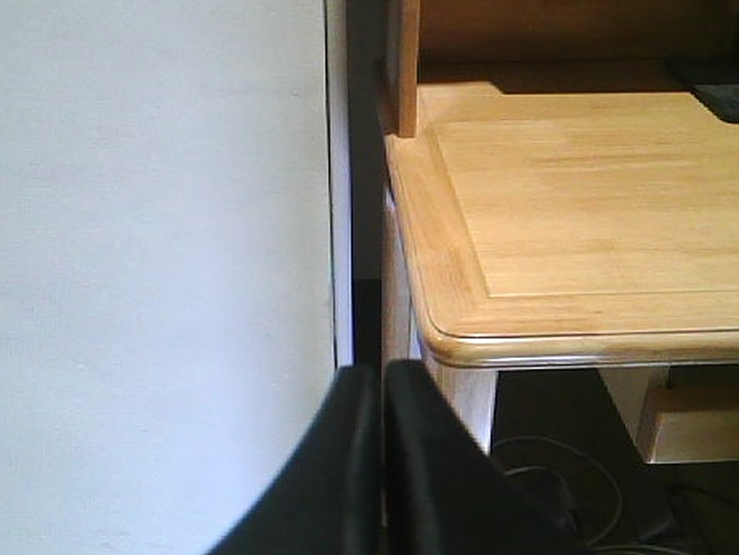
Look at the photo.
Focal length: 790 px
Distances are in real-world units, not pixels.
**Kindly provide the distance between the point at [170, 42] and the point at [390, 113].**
approximately 0.211 metres

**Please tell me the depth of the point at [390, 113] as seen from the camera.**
approximately 0.747 metres

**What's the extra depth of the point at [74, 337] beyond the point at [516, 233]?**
approximately 0.244 metres

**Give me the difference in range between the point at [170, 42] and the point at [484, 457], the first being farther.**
approximately 0.567 metres

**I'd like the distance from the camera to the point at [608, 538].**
approximately 1.291 metres

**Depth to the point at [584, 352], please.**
approximately 0.471 metres

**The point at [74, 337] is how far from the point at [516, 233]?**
approximately 0.481 metres

